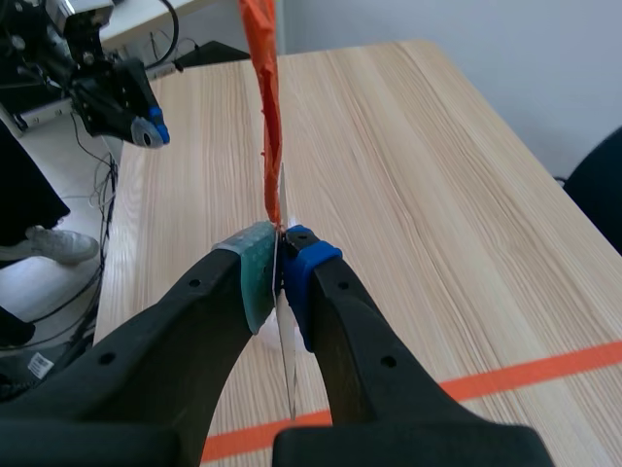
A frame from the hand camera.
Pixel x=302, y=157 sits 0.571 meters from the camera.
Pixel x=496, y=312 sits 0.407 meters from the camera.
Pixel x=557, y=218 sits 0.485 meters from the camera.
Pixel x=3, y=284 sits 1.267 meters from the camera.
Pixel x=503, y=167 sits 0.545 meters from the camera.
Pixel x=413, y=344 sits 0.389 meters from the camera.
